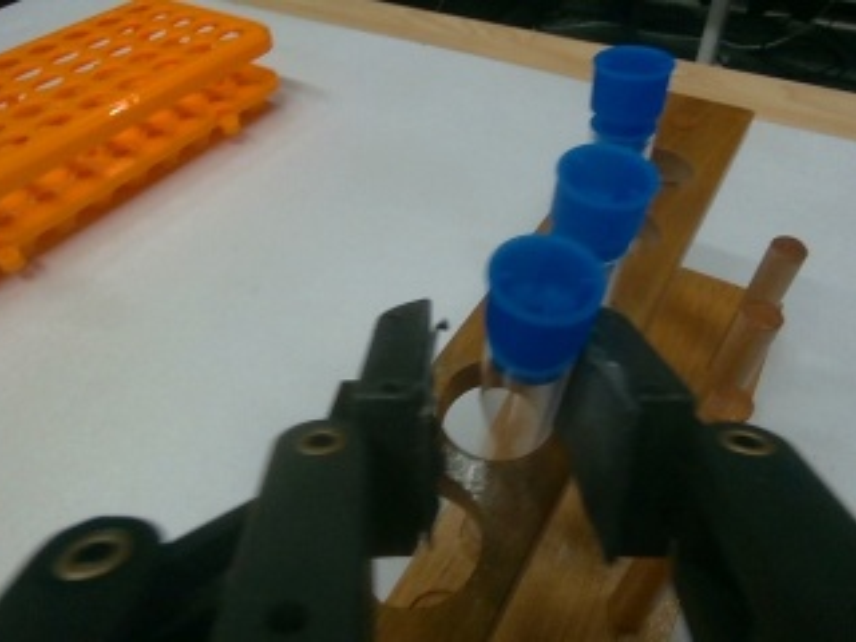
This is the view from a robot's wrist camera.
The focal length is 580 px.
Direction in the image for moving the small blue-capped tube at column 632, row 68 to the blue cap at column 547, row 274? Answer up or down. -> down
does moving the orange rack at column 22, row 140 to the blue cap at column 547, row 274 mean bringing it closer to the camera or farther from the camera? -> closer
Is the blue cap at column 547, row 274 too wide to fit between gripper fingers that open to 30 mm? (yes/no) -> no
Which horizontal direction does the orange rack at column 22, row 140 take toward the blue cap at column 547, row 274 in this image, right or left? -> right
